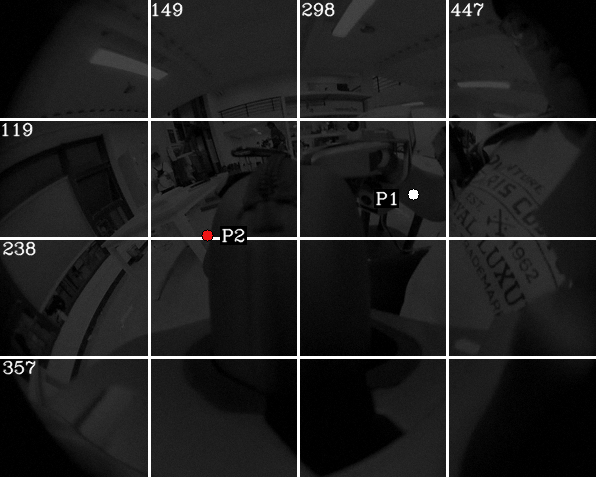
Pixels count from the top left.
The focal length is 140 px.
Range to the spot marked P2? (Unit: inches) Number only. 65.5
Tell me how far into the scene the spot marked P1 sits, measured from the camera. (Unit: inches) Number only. 8.2
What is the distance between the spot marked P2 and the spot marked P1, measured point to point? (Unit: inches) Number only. 81.1
